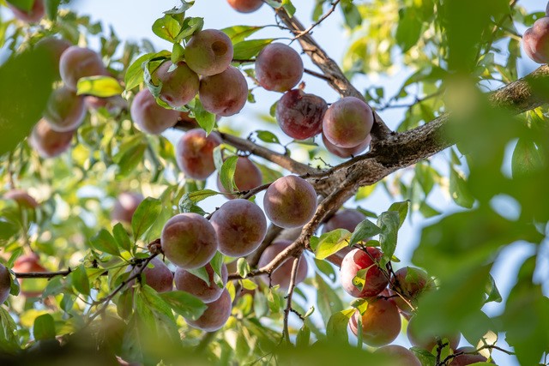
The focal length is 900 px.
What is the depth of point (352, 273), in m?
0.757
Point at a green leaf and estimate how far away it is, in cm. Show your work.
Pixel: (99, 87)
Edge pixels: (76, 85), (123, 89)
Size in pixels = √((123 − 76)² + (89 − 85)²) = 47 px
Actual size ≈ 5.0 cm
Depth = focal length × actual size ÷ size in pixels = 900 × 5.0 ÷ 47 = 95.7 cm
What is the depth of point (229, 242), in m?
0.733
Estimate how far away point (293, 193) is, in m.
0.747
